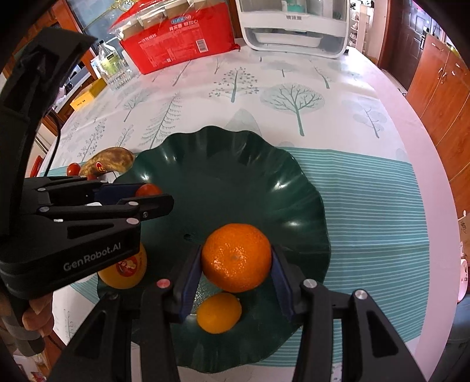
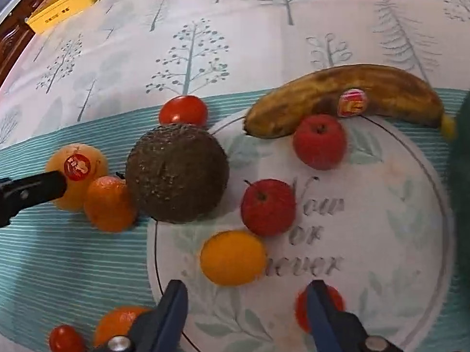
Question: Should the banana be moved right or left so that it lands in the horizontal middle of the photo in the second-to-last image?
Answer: right

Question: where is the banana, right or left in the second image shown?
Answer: right

